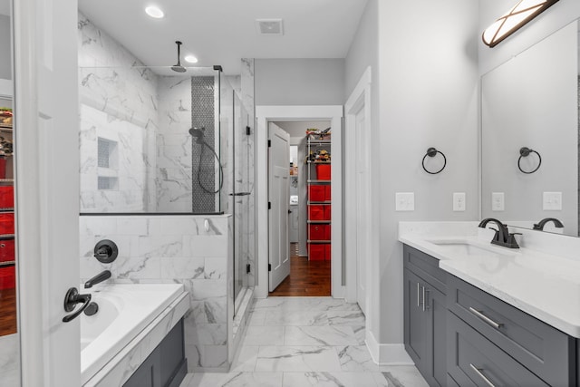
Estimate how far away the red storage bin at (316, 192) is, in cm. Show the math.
Endpoints: (307, 193), (328, 193)
Real span ≈ 36.9 cm
Span in pixels = 328 - 307 = 21 px
Focal length ≈ 290 px
Depth = focal length · real span / span in pixels = 290 · 36.9 / 21 = 509.6 cm
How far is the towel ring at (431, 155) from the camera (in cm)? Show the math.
Endpoints: (434, 147), (434, 174)
Real span ≈ 19.4 cm
Span in pixels = 174 - 147 = 27 px
Depth = focal length · real span / span in pixels = 290 · 19.4 / 27 = 208.4 cm
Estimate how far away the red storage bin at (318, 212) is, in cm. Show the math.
Endpoints: (307, 212), (330, 212)
Real span ≈ 39.9 cm
Span in pixels = 330 - 307 = 23 px
Depth = focal length · real span / span in pixels = 290 · 39.9 / 23 = 503.1 cm
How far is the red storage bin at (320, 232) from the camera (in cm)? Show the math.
Endpoints: (308, 232), (330, 232)
Real span ≈ 39.9 cm
Span in pixels = 330 - 308 = 22 px
Depth = focal length · real span / span in pixels = 290 · 39.9 / 22 = 526.0 cm
